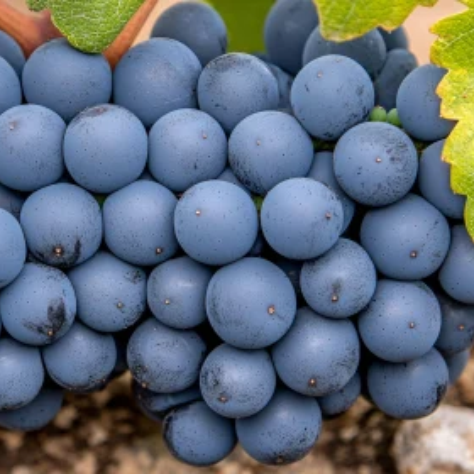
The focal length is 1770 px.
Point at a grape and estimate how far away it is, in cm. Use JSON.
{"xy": [251, 303], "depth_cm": 29.1}
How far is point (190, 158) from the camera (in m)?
0.299
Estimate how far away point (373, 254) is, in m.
0.297
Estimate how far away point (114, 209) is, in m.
0.300
